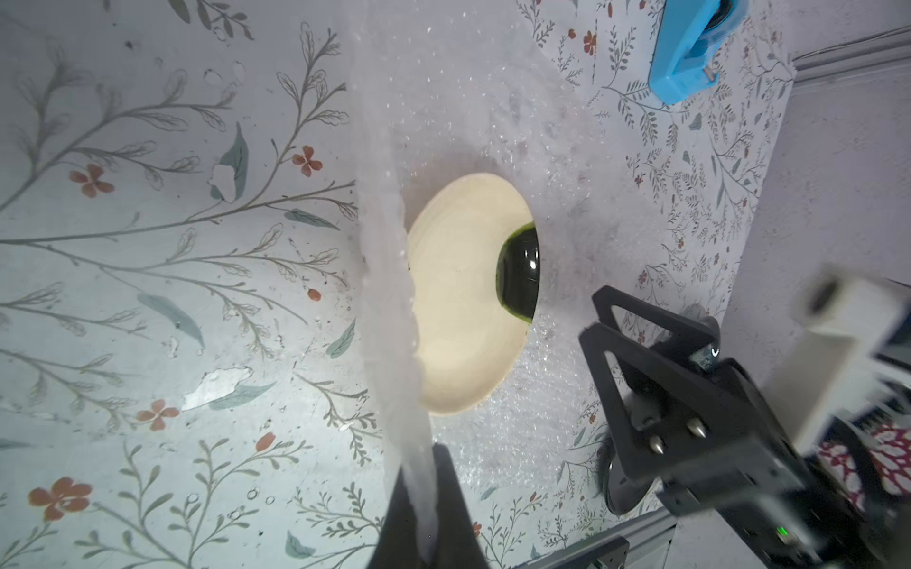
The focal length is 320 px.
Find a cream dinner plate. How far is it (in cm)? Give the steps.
Pixel: (472, 238)
Endpoints: (465, 175), (486, 396)
Size in pixels = √((486 − 465)² + (396 − 175)²) = 222 px
Actual size ≈ 15.7 cm
Distance from the camera = focal length × actual size ÷ size in pixels = 320 × 15.7 ÷ 222 = 22.6 cm
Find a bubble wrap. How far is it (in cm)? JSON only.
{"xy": [466, 103], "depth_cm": 20.7}
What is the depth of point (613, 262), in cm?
32.4
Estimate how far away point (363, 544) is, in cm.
22.5
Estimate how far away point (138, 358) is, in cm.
14.6
